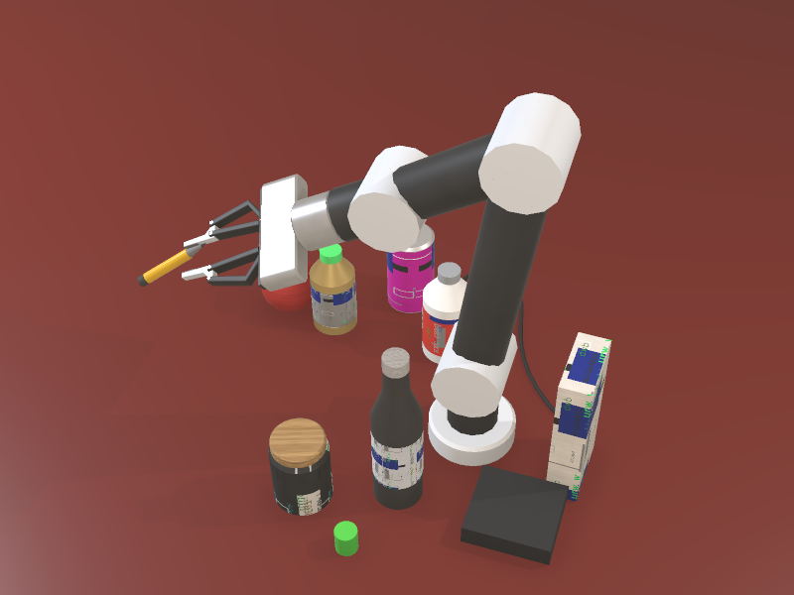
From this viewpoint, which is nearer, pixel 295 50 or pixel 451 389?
pixel 451 389

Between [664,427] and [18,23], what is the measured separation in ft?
4.98

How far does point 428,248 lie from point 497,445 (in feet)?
0.97

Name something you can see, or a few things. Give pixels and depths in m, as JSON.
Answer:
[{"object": "can", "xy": [411, 273], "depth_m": 1.506}, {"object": "bottle", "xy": [333, 292], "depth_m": 1.478}]

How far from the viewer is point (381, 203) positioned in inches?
47.03

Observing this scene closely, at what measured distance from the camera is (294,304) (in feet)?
5.02

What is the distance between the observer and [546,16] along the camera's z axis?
2178mm

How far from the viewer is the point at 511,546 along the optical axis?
4.123 ft

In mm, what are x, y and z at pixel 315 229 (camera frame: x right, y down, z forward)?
(-93, -77, 1251)

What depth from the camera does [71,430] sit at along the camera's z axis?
4.637ft

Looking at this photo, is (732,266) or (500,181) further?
(732,266)

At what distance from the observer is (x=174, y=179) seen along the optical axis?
180.1 cm

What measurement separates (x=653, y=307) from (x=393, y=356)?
1.750ft

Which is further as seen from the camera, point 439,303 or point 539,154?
point 439,303

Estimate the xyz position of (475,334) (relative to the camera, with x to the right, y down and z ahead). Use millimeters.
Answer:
(88, 42, 1235)

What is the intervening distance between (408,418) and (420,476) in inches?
4.40

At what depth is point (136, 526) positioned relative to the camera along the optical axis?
4.281 feet

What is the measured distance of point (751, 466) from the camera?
4.452 feet
